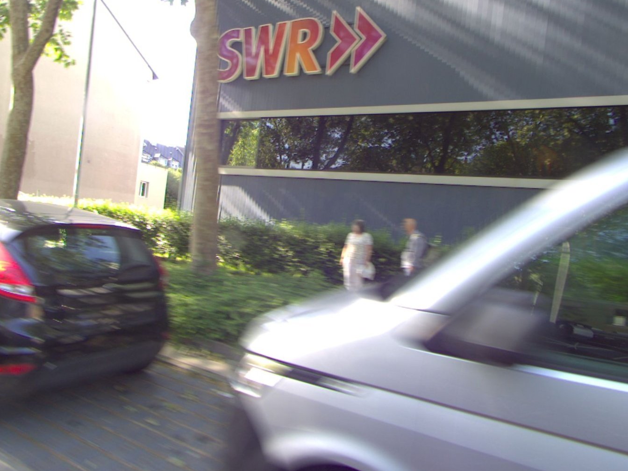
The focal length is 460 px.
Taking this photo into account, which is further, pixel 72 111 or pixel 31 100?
pixel 72 111

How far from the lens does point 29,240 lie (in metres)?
3.02

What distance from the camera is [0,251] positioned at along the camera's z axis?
9.58 ft

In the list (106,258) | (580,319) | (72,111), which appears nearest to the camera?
(580,319)

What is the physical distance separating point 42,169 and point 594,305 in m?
33.8

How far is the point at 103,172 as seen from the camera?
33.3 m

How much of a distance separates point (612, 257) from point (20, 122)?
1045 cm

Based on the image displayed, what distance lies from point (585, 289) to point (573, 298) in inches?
3.0

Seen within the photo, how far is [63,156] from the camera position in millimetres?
30388

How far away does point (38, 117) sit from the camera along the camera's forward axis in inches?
1129

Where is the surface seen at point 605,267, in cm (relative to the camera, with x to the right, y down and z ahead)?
(78, 9, 130)

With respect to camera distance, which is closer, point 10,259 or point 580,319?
point 580,319

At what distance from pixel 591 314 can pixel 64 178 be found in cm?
3454

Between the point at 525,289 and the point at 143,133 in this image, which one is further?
the point at 143,133

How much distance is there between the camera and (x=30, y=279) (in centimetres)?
289

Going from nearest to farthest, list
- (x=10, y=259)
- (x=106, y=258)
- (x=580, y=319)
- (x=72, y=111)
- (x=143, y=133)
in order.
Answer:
(x=580, y=319) → (x=10, y=259) → (x=106, y=258) → (x=72, y=111) → (x=143, y=133)

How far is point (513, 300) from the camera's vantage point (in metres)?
1.38

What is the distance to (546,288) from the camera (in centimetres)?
140

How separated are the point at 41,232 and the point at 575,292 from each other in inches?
124

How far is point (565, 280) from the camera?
1326 millimetres

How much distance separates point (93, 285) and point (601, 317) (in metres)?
2.95

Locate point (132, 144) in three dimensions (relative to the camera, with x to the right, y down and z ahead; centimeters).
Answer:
(-1428, -686, 3548)

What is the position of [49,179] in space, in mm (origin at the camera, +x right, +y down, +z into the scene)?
(-17621, -3583, 29679)
